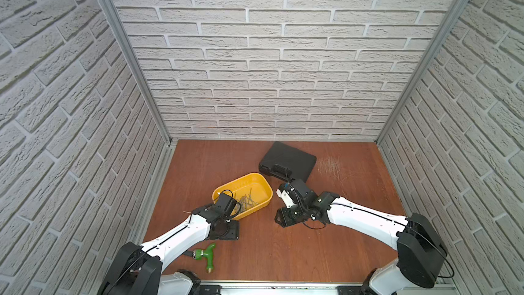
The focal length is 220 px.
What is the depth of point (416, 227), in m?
0.49
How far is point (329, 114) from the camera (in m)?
1.15
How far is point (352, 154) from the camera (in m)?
1.19
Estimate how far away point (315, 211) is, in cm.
61.2
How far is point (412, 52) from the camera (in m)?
0.89
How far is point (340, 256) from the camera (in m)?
0.85
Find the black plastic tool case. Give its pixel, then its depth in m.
(285, 162), 1.076 m
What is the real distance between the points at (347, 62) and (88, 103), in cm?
96.0
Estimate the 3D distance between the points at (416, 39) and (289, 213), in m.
0.83
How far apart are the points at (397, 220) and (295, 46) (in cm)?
72.4
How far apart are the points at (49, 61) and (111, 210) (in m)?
0.49
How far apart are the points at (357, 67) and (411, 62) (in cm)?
21.8
